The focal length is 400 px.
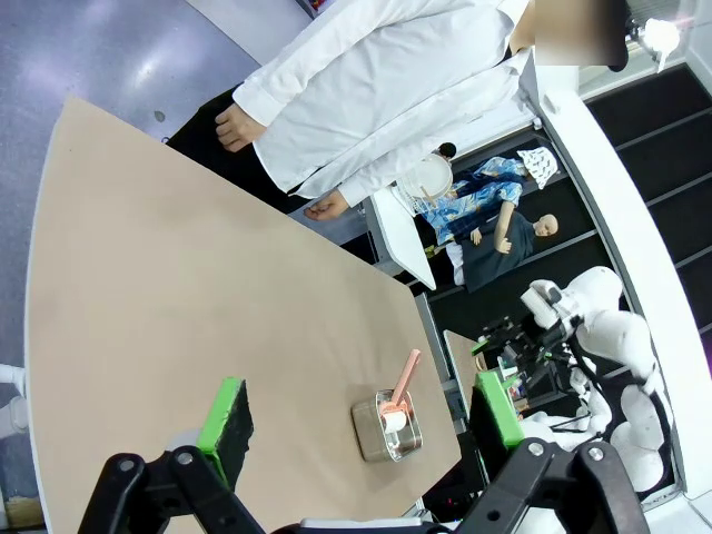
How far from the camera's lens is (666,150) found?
8.305ft

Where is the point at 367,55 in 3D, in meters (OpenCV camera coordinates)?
(0.022, -0.392, 0.655)

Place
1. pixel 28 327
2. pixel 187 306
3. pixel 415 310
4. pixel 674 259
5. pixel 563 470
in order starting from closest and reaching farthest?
1. pixel 563 470
2. pixel 28 327
3. pixel 187 306
4. pixel 415 310
5. pixel 674 259

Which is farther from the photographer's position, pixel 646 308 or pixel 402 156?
pixel 646 308

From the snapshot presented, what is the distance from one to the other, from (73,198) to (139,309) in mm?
134

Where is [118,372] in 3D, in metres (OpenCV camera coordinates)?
(-0.215, 0.090, 0.317)

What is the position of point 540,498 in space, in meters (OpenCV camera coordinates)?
(0.054, 0.065, 0.096)

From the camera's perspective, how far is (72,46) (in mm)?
1294

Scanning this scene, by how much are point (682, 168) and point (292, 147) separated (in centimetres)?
331.8

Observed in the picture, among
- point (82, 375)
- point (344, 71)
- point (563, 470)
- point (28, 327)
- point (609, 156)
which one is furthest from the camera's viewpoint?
point (609, 156)

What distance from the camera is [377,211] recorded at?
144.5 cm

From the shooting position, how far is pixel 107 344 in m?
0.32

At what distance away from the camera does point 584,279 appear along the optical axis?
28.22 inches

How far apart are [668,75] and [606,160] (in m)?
1.17

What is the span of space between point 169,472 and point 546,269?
3.36 m

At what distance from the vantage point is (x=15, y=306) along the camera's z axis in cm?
86.4

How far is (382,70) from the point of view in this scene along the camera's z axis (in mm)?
672

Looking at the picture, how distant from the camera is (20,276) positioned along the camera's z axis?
909 millimetres

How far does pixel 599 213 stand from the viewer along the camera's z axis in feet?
9.19

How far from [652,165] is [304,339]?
333.7cm

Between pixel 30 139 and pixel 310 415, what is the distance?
1.36 m

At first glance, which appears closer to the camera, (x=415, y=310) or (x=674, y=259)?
(x=415, y=310)

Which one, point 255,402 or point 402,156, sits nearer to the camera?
point 255,402
